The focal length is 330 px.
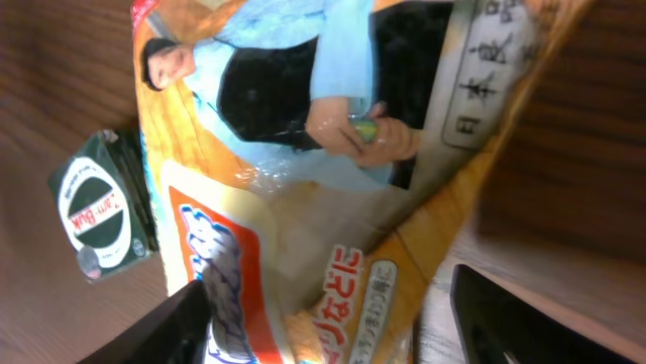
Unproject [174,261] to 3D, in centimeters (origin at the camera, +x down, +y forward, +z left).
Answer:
(2.2, 8.7, 3.9)

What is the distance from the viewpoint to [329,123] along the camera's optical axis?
70 mm

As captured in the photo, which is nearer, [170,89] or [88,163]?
[170,89]

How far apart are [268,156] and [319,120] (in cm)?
1.4

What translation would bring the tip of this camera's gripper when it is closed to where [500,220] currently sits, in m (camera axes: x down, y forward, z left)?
(-0.022, 0.010, -0.058)

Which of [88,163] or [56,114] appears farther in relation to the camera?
[56,114]

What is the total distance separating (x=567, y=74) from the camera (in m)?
0.092

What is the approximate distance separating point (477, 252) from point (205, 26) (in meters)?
0.106

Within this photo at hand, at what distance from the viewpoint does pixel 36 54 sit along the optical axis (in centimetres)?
19.9

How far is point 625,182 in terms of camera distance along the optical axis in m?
0.090

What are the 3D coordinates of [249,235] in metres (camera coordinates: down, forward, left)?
(0.013, 0.076, 0.016)

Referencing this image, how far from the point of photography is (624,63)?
0.284 feet

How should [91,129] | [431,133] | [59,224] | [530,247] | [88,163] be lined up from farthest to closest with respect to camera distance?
[59,224] > [91,129] > [88,163] > [530,247] > [431,133]

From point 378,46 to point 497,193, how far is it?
66 mm

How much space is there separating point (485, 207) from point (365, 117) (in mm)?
62

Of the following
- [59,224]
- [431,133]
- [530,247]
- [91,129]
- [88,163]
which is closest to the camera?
[431,133]

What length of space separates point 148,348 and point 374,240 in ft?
0.169

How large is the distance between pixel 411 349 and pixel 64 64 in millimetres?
236

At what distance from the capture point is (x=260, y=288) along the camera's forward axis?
78mm

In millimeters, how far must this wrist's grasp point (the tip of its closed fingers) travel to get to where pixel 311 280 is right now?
22

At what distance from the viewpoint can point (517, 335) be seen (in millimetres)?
66

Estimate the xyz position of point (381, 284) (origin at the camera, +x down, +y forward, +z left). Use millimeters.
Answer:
(24, 75, -14)

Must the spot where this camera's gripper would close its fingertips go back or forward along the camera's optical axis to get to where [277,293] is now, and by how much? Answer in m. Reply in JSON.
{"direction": "back", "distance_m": 0.018}

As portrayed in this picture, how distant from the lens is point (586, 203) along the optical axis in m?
0.094

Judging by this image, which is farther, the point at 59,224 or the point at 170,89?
the point at 59,224

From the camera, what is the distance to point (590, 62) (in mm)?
89

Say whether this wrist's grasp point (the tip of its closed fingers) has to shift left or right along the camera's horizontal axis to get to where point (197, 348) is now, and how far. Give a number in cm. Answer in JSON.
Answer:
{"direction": "left", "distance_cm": 3.2}
